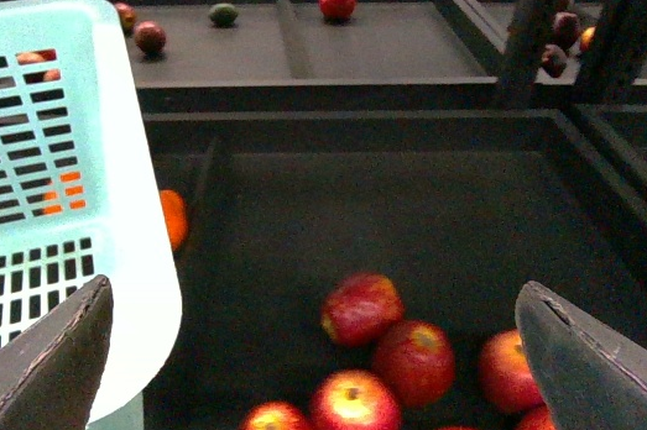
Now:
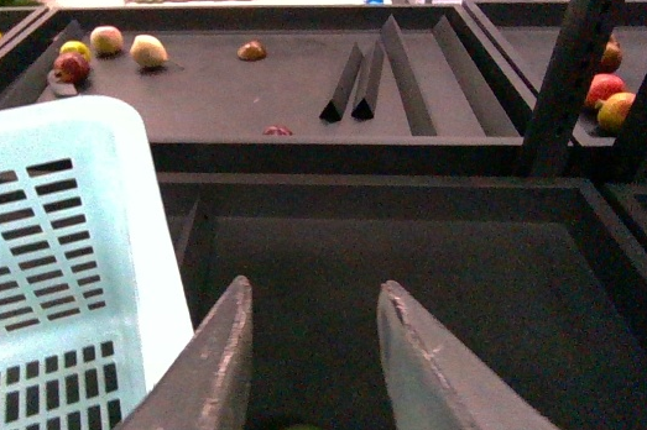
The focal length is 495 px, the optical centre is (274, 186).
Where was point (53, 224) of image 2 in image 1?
[39, 114]
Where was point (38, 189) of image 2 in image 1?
[26, 78]
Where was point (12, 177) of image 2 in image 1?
[4, 63]
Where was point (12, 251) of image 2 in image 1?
[2, 139]
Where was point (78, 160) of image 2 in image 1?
[61, 51]
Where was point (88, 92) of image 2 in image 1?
hidden
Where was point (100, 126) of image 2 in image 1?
[80, 17]
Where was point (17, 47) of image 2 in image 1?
hidden
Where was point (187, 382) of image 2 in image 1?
on the gripper
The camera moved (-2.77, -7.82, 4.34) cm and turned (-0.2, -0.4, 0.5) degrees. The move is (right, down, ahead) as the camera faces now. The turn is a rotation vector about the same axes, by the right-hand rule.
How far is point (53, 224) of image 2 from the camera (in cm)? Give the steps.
Match in image 1: (39, 114)
Lens distortion: small
Corrected for the turn = (39, 114) rotated by (0.2, 0.4, -0.5) degrees = (42, 115)
Parallax in y = 115 - 224 = -109 px
Pixels from centre = 115 - 186 = -71 px
Depth = (focal length · move down - pixels from centre · move ahead) / parallax = (495 · (-7.82) - (-71) · 4.34) / (-109) = (-3870.9 - (-308.14)) / (-109) = -3562.76 / (-109) = 32.7 cm
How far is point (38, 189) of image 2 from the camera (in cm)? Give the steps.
Match in image 1: (26, 78)
Lens distortion: small
Corrected for the turn = (26, 78) rotated by (0.2, 0.4, -0.5) degrees = (29, 79)
Parallax in y = 79 - 189 = -110 px
Pixels from centre = 79 - 186 = -107 px
Depth = (focal length · move down - pixels from centre · move ahead) / parallax = (495 · (-7.82) - (-107) · 4.34) / (-110) = (-3870.9 - (-464.38)) / (-110) = -3406.52 / (-110) = 31.0 cm
